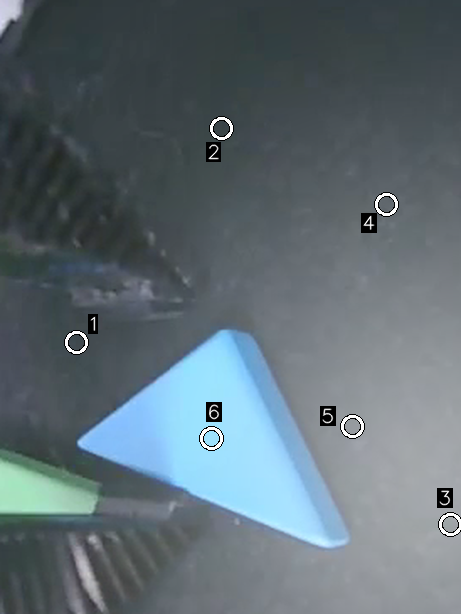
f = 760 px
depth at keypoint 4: 10.9 centimeters
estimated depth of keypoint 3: 9.7 centimeters
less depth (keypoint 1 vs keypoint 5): Keypoint 5
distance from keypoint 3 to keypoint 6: 3.8 centimeters
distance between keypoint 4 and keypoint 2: 3.3 centimeters
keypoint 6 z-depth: 11.6 centimeters
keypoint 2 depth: 12.7 centimeters
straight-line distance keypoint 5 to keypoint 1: 5.7 centimeters
